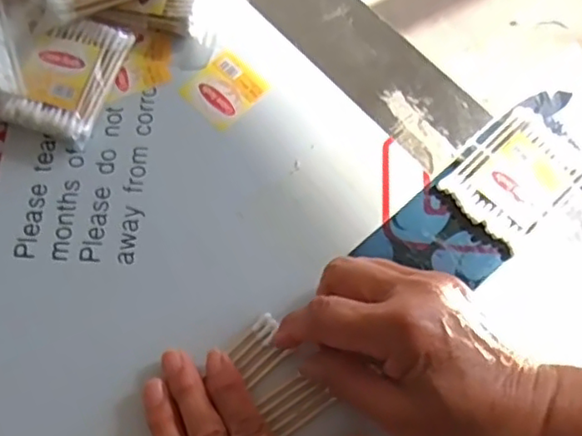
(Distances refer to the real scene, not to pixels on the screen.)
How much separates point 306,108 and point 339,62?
41 mm

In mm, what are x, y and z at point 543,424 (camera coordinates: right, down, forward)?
(104, 85, 269)

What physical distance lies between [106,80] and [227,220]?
4.40 inches

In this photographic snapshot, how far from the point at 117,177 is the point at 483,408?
22.9cm

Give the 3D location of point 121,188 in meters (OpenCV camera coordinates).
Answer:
(-0.098, -0.017, 0.364)

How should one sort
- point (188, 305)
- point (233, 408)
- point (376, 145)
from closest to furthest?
point (233, 408) → point (188, 305) → point (376, 145)

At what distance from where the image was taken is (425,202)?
0.370 m

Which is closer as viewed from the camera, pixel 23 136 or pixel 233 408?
pixel 233 408

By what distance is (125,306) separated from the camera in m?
0.341

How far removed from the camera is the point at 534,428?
26.9 cm

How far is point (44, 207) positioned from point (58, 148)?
0.037 metres

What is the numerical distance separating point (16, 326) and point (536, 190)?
29.5 centimetres

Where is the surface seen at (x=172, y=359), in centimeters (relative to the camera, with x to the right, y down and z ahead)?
(-6.0, 7.2, 32.3)

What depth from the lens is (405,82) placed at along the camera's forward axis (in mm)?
395

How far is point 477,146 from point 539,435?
171 millimetres

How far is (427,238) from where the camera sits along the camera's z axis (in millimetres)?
363

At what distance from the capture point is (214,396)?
314 mm

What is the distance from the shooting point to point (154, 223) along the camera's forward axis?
1.177 feet

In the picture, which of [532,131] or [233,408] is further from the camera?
[532,131]

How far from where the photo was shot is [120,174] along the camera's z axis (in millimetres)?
367

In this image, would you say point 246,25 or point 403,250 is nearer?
point 403,250

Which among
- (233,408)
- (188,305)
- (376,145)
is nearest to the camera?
(233,408)

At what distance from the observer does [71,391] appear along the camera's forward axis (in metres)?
0.323
